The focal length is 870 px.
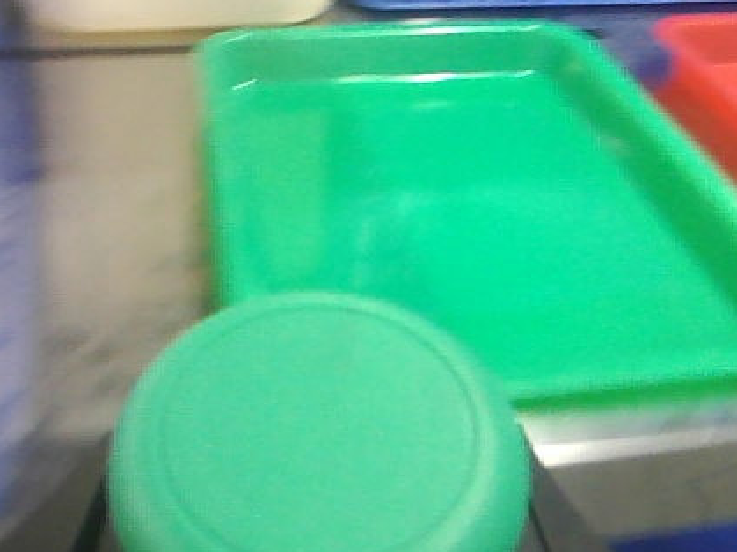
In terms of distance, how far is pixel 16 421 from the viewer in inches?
13.04

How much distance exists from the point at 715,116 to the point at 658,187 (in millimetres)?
106

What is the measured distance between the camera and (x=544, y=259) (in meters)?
0.445

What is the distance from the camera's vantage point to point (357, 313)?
3.61 inches

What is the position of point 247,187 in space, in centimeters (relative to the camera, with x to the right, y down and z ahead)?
(-6.6, -4.8, 46.6)

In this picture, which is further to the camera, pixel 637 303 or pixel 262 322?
pixel 637 303

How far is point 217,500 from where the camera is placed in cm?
7.5

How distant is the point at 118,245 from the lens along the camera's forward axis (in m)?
0.427

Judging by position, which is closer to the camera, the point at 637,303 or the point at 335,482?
the point at 335,482

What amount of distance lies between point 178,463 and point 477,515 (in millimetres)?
27

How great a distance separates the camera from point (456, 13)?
686 mm

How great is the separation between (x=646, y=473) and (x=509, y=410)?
0.289m

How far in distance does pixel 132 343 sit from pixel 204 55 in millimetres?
230

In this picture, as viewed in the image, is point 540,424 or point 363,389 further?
point 540,424

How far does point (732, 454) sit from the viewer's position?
1.179ft

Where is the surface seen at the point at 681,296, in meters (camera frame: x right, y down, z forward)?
(0.151, 0.010, 0.432)

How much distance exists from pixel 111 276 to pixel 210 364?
0.338 meters

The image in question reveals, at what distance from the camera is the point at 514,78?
600mm

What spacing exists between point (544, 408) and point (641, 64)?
379 mm

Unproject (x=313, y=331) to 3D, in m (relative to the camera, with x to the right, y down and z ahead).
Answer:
(-0.006, 0.006, 0.090)

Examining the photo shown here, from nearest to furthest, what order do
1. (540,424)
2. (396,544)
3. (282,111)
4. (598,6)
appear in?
1. (396,544)
2. (540,424)
3. (282,111)
4. (598,6)

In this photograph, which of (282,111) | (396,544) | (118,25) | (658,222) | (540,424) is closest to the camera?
(396,544)

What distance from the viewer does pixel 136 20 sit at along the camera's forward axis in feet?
1.977
